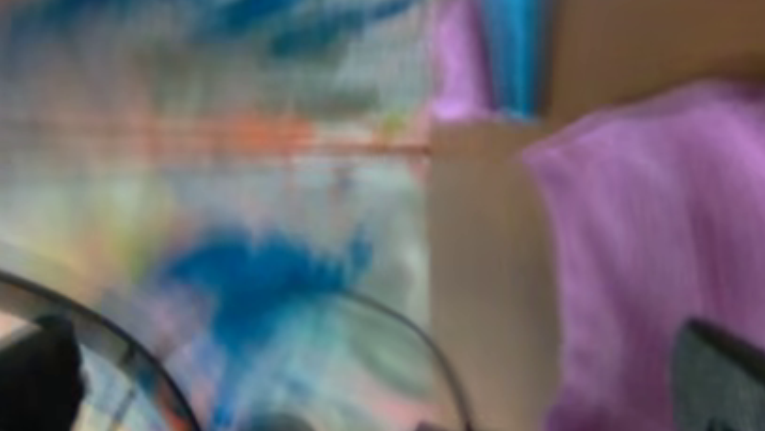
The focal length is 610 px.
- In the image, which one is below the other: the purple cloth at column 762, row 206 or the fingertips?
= The fingertips.
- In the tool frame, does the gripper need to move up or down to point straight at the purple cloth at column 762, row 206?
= down
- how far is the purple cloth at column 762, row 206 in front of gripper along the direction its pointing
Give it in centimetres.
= 12
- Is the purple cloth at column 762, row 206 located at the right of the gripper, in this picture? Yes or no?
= Yes.
